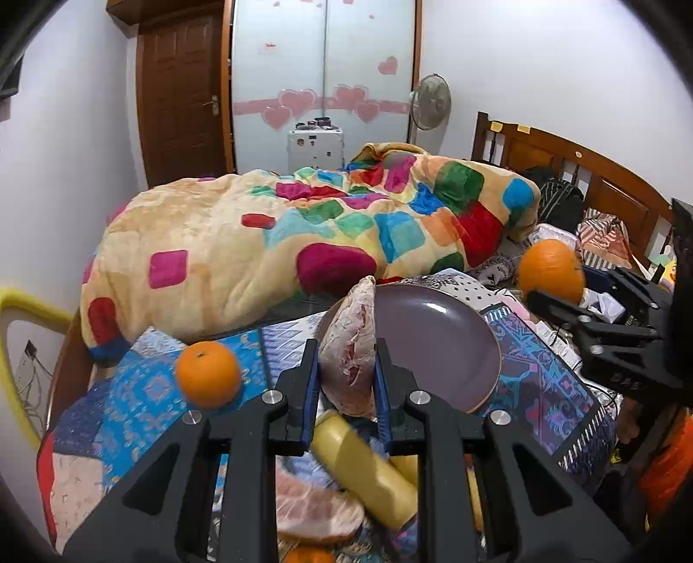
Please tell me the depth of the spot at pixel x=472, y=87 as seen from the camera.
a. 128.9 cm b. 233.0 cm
a
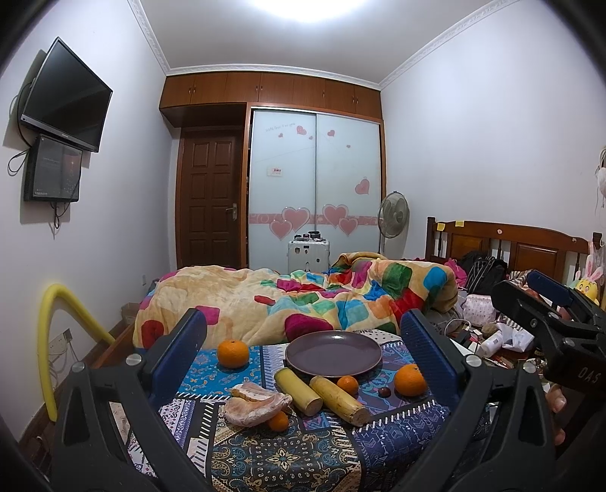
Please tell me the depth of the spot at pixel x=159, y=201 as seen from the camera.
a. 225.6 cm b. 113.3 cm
a
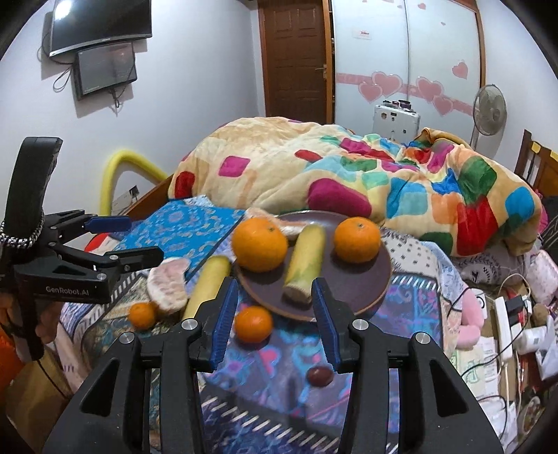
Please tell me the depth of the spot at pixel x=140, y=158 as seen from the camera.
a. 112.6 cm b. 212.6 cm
a
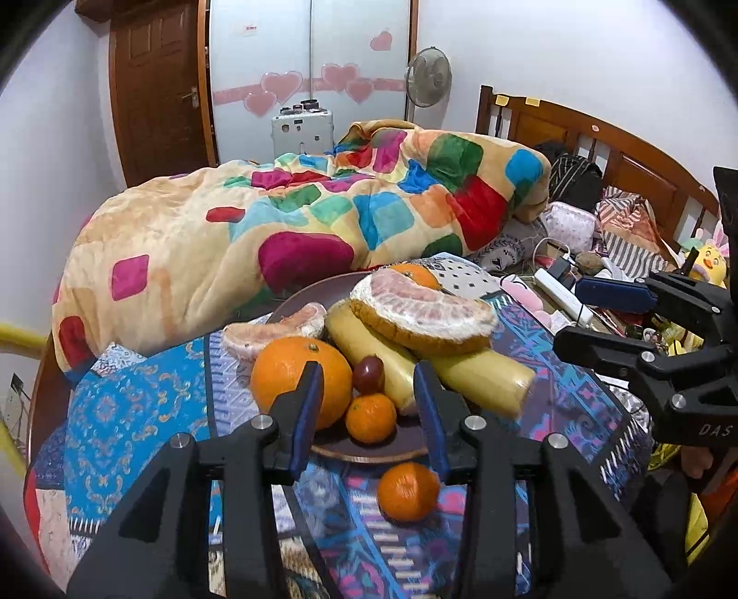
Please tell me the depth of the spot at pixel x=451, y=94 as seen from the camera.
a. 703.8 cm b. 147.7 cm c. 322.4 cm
b
